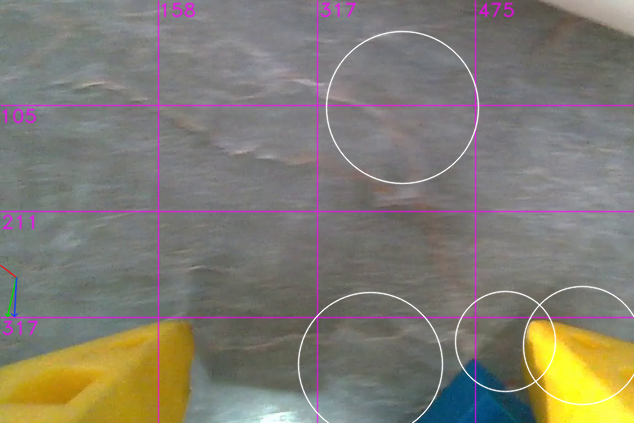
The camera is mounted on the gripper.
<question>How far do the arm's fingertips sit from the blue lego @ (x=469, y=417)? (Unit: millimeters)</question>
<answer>roughly 28 mm</answer>
